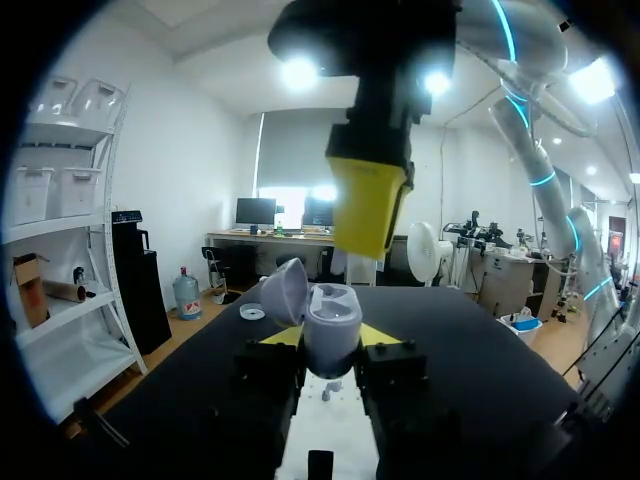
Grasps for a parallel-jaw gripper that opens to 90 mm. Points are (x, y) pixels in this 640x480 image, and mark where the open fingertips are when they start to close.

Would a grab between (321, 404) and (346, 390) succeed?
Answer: Yes

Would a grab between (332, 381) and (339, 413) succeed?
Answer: Yes

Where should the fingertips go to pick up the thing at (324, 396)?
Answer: [[305, 390], [358, 398]]

